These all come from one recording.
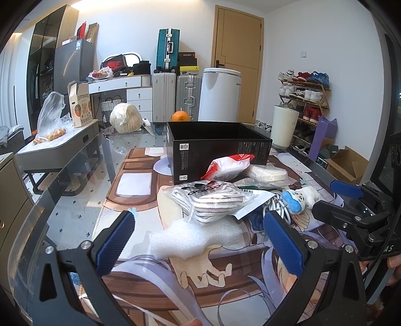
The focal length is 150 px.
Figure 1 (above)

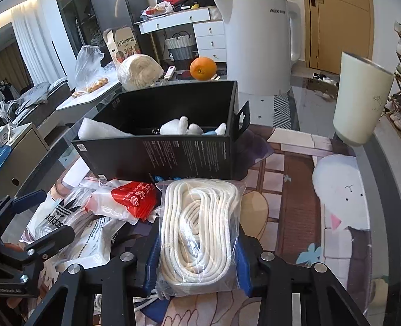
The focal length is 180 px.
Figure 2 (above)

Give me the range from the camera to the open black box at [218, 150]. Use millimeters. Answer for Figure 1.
235
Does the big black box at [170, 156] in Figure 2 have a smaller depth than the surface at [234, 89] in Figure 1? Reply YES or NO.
YES
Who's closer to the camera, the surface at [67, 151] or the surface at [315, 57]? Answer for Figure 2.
surface at [67, 151]
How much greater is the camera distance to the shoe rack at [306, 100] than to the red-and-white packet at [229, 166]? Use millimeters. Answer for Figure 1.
1021
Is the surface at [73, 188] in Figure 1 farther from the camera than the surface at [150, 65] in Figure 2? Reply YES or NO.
NO
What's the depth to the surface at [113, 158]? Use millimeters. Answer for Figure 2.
176
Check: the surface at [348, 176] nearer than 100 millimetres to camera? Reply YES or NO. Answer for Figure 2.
NO
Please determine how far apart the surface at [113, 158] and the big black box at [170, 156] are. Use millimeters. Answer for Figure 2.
68
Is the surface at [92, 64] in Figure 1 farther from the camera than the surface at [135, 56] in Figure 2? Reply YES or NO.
YES
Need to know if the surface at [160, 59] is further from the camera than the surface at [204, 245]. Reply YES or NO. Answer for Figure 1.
YES
